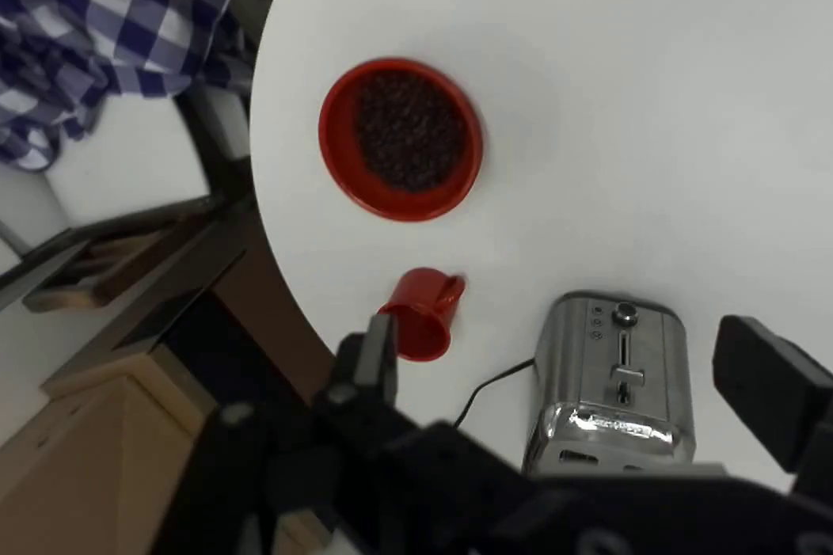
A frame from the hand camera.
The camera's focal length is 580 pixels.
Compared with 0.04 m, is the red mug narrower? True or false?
False
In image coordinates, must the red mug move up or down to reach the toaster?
Down
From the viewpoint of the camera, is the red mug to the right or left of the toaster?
Left
